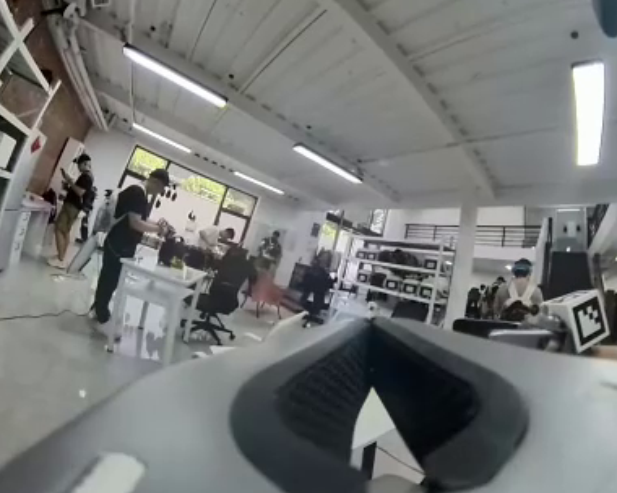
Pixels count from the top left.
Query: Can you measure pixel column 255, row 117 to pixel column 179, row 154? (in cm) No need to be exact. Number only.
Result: 293
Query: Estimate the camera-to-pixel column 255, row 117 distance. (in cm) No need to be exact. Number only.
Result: 293
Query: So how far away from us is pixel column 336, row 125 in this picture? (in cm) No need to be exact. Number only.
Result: 289
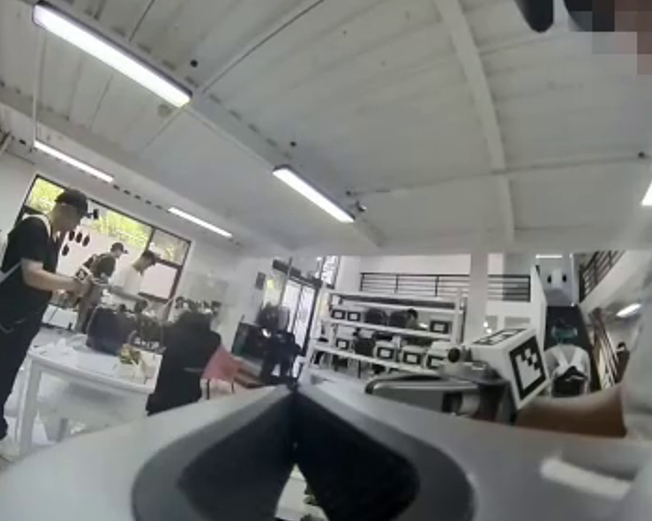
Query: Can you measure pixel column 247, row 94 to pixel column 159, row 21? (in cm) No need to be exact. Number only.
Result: 90
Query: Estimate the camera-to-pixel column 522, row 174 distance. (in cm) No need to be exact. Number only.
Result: 237
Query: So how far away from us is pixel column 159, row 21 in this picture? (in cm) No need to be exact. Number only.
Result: 138
